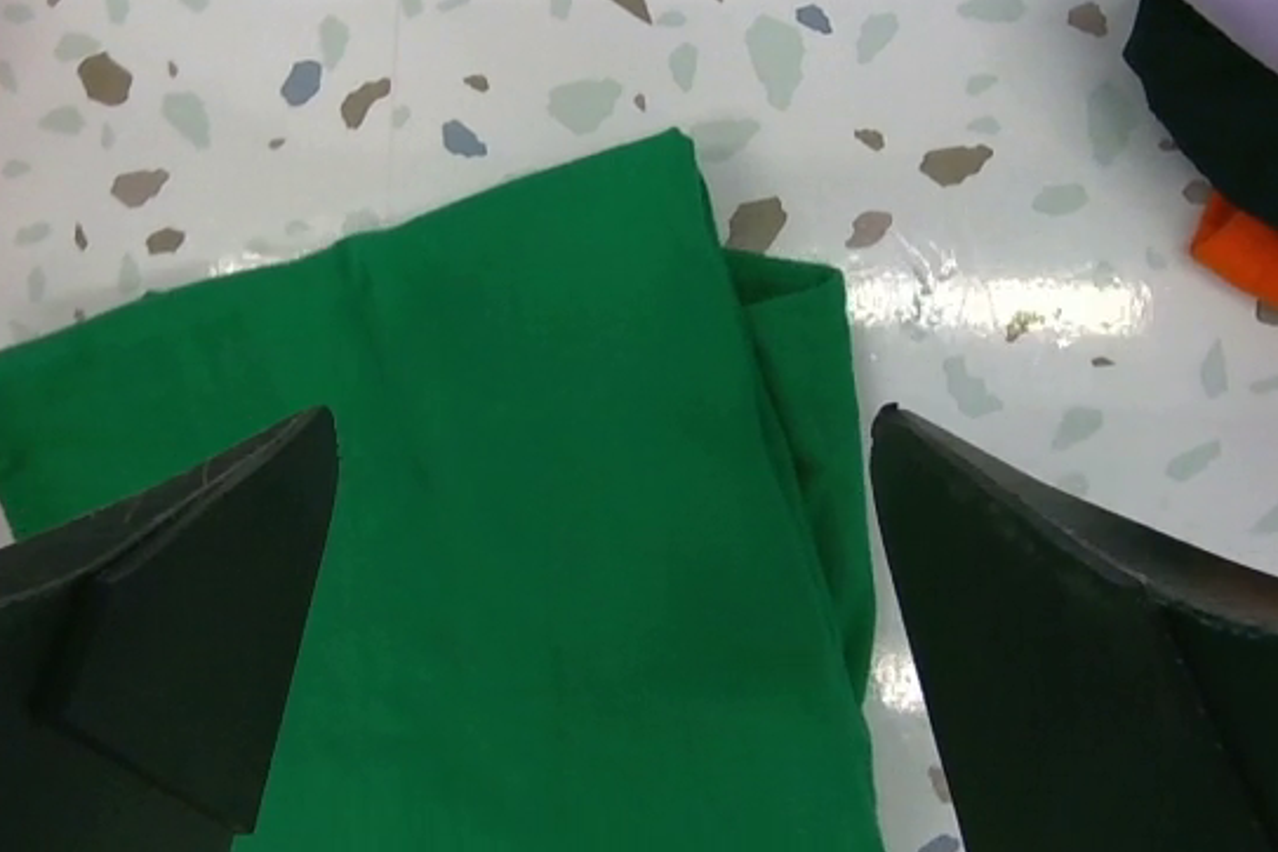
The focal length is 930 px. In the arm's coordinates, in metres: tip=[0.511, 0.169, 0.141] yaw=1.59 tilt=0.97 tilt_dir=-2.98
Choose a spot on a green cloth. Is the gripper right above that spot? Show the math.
Green cloth: at (587, 636)
Spot straight below the gripper: (678, 416)
Gap right in the image: about -0.026 m
Gap up in the image: about -0.062 m
Image right, in the arm's axes = (cos(yaw), sin(yaw)) = (cos(1.59), sin(1.59)) = (-0.019, 1.000)
Image up, in the arm's axes = (-sin(yaw), cos(yaw)) = (-1.000, -0.019)
Move = gap right * image right + gap up * image up = -0.026 * (-0.019, 1.000) + (-0.062) * (-1.000, -0.019) = (0.062, -0.025) m
New position = tip + move = (0.511, 0.169) + (0.062, -0.025) = (0.573, 0.144) m
Distance to move = sqrt(0.062^2 + (-0.025)^2) = 0.067 m
Lined up (within 0.02 m)? 0.067 >= 0.02, so no
